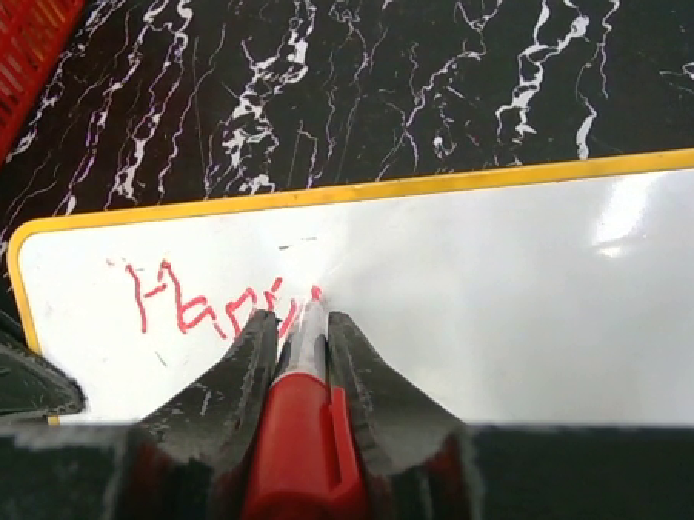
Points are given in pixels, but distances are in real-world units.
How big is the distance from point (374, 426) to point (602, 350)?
14.9 cm

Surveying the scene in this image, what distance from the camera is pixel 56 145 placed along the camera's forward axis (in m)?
0.55

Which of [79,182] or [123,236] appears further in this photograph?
[79,182]

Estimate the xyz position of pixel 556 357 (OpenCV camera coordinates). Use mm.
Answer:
(71, 33, 208)

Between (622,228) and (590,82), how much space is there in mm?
246

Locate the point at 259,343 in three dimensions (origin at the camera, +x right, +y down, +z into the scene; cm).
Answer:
(-1.7, 1.6, 11.8)

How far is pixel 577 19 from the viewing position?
432 millimetres

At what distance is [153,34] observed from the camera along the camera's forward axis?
0.59m

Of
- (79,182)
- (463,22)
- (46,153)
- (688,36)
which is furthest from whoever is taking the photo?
(46,153)

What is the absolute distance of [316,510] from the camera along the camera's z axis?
0.07 metres

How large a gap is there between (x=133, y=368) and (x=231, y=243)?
74mm

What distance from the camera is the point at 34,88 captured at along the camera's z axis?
1.947ft

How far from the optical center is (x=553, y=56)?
42.3cm

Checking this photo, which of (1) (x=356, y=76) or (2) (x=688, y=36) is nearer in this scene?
(2) (x=688, y=36)

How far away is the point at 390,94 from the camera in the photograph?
0.45 meters

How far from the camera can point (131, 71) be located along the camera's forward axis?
572 mm

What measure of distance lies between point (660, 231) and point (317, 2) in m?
0.42

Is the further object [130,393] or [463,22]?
[463,22]

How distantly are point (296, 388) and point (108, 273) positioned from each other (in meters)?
0.17

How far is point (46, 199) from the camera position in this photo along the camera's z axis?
0.52 metres

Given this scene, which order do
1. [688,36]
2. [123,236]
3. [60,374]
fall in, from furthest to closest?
[688,36] → [60,374] → [123,236]

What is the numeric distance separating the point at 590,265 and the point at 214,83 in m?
0.41

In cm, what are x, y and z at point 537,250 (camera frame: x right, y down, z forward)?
(6.3, -0.3, 20.3)
